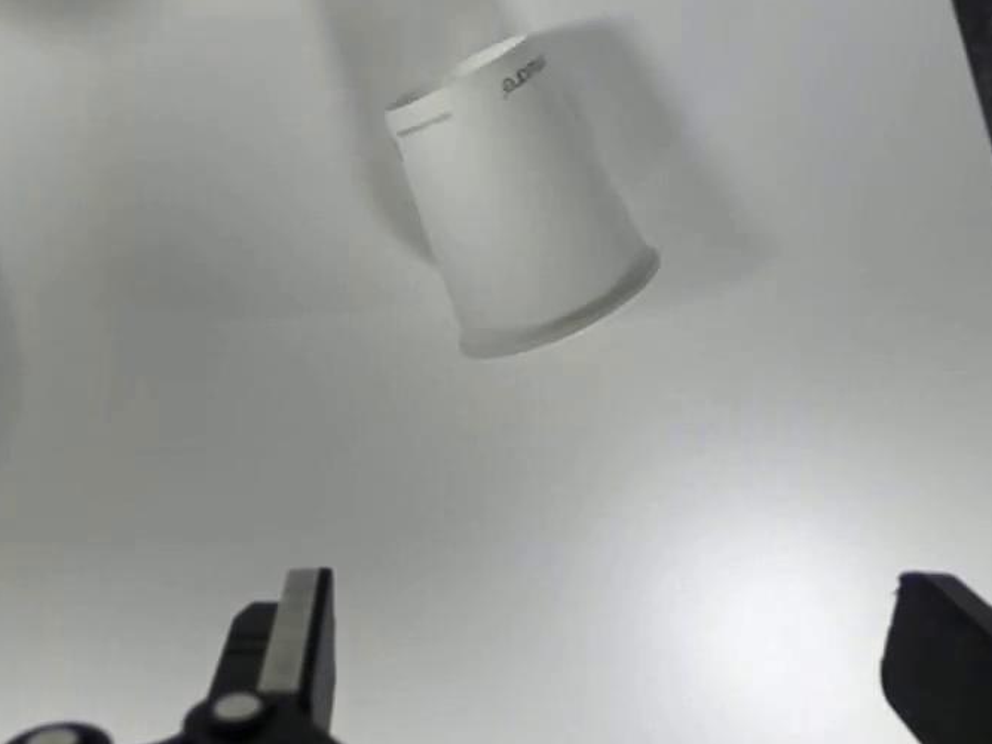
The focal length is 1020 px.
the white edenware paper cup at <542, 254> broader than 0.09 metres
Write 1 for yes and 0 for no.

0

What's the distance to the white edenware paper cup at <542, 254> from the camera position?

Its depth is about 0.334 metres.

